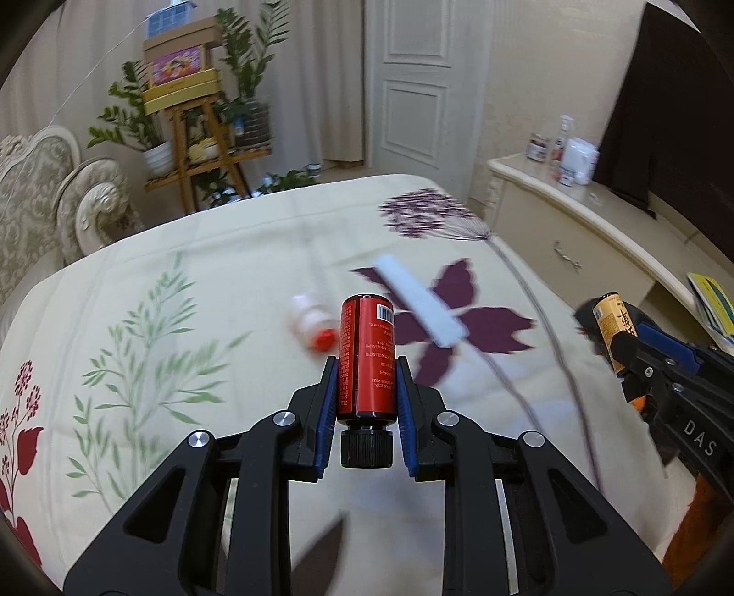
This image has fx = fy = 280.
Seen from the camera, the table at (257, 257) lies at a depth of 25.1 cm.
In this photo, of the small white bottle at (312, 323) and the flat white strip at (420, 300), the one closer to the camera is the small white bottle.
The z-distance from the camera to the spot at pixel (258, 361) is 17.5 cm.
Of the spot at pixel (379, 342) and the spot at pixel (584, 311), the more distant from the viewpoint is the spot at pixel (584, 311).
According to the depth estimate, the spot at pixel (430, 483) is 12.3 cm from the camera.
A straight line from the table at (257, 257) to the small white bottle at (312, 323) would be 11.6 cm long.
